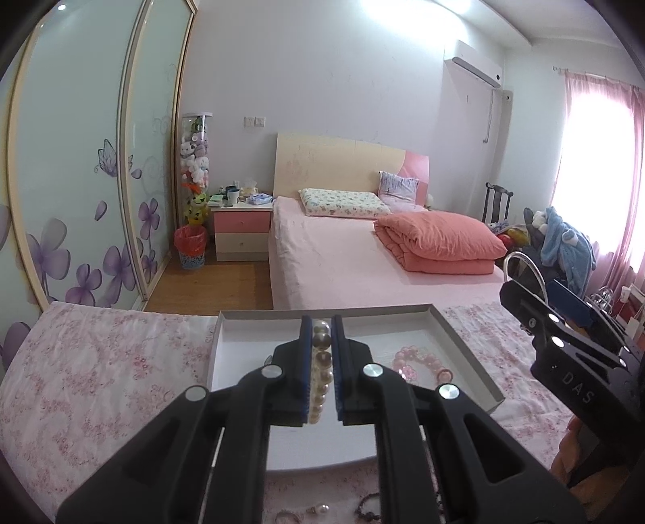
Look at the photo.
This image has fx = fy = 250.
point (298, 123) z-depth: 1842 mm
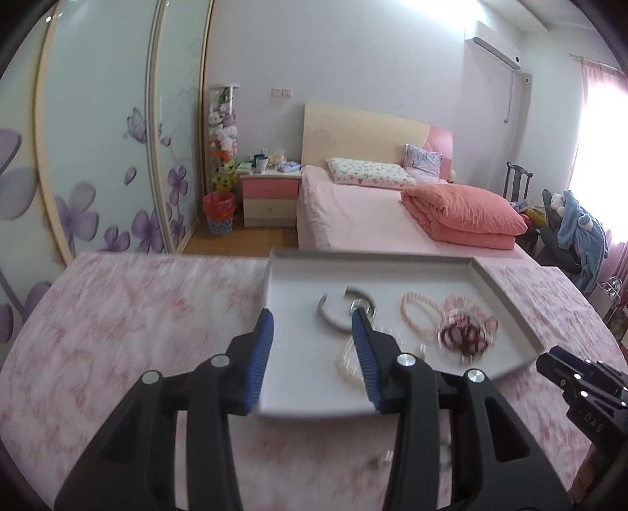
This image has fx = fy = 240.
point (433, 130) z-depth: 1884 mm
